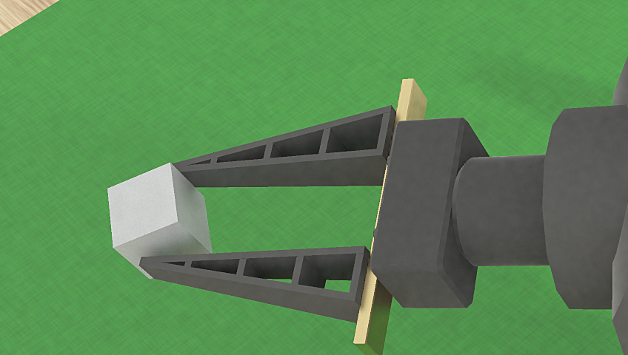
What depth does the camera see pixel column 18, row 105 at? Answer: It's about 98.7 cm away.
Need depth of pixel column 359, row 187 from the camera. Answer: Maybe 89.5 cm.
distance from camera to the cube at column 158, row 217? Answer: Estimated at 62.8 cm.
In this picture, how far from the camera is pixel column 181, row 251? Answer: Approximately 64.1 cm.
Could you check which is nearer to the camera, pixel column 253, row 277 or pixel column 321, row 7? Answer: Should be pixel column 253, row 277.
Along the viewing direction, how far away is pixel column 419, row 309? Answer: Depth: 82.6 cm.
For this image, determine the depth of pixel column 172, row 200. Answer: The depth is 62.9 cm.
